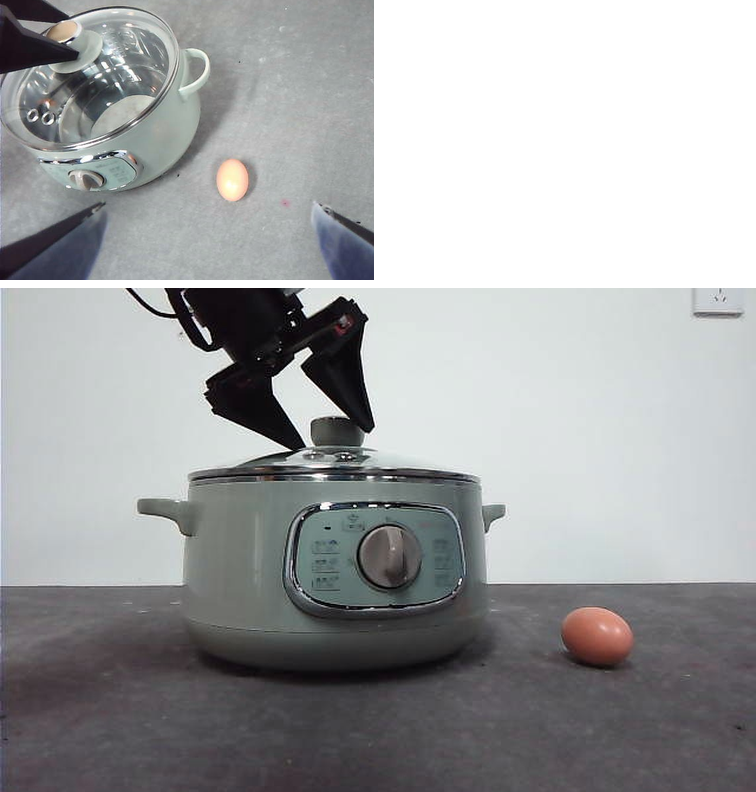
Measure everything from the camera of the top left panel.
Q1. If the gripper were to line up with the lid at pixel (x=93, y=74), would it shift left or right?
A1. left

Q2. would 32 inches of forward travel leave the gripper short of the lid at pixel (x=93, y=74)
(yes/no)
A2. no

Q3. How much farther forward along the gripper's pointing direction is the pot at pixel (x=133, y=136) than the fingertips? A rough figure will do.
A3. 8 inches

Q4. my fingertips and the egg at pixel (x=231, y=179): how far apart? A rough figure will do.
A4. 10 inches

